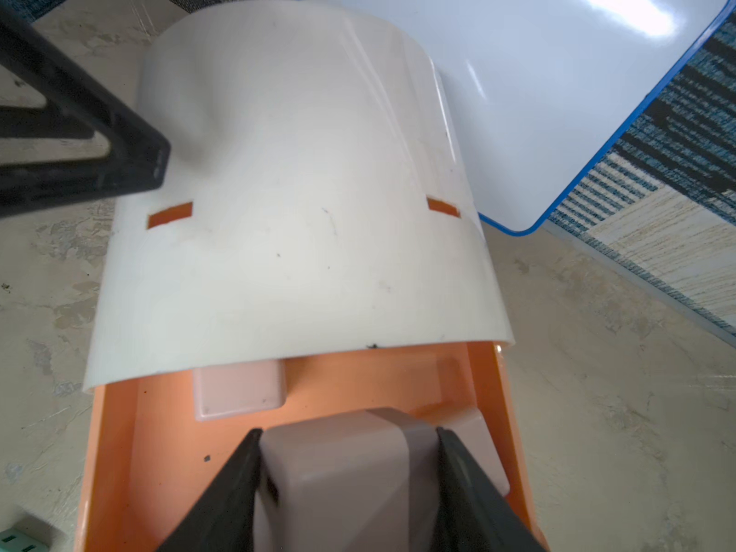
Find the depth of the pink plug seen at [335, 472]. I need it in cm.
Answer:
7.9
depth from camera for the pulled-out top drawer seen at [139, 431]
I need it in cm.
Answer:
14.6
Report the depth value at point [626, 450]. I need it in cm.
Answer:
39.0
Let me check the distance from the pulled-out top drawer seen at [139, 431] to the pink plug seen at [335, 472]. I need it in cm.
Answer:
12.6
Tell me the distance between point [626, 450] and point [290, 230]. I need it in cm.
Answer:
48.3
Do you think point [563, 112] or point [278, 331] is closer to the camera?
Answer:
point [278, 331]
